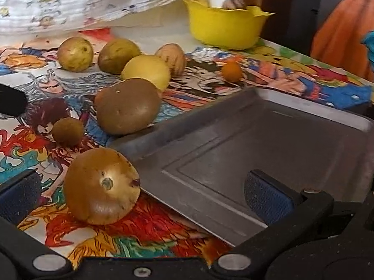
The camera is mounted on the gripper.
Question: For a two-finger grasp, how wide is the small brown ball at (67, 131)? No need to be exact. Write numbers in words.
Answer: Three centimetres.

